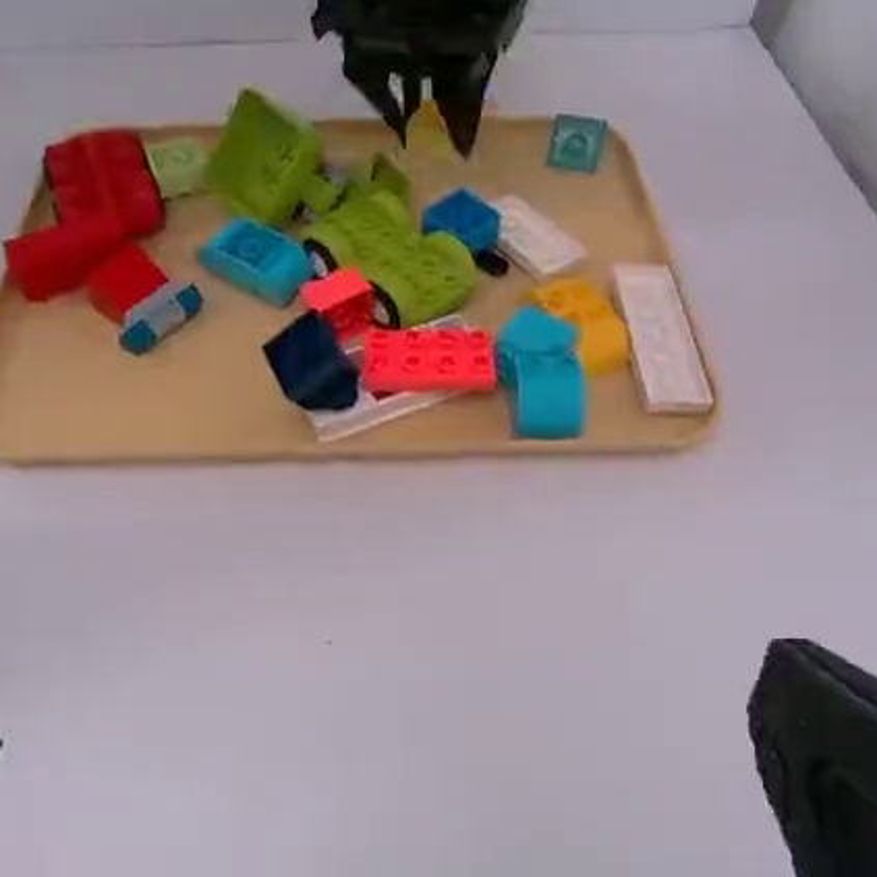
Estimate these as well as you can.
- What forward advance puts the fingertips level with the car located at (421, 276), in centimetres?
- About 35.0 centimetres.
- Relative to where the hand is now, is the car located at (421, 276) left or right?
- Confirmed: right.
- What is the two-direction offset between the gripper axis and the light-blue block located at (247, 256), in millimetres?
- It's 68 millimetres left and 56 millimetres down.
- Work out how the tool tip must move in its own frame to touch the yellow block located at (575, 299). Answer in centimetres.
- It's 10.7 centimetres right, 7.1 centimetres down and 33.8 centimetres forward.
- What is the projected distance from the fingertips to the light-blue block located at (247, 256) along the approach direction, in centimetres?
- Estimated 36.6 centimetres.
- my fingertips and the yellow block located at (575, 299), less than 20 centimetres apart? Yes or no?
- no
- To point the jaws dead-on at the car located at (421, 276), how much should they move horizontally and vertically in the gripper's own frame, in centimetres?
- The in-plane displacement from the gripper axis to the car located at (421, 276) amounts to 2.7 centimetres right and 6.3 centimetres down.
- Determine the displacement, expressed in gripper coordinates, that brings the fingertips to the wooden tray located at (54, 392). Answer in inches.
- Measured from the fingertips in the gripper's own frame, the wooden tray located at (54, 392) lies 6.4 inches left, 4.3 inches down and 11.9 inches forward.
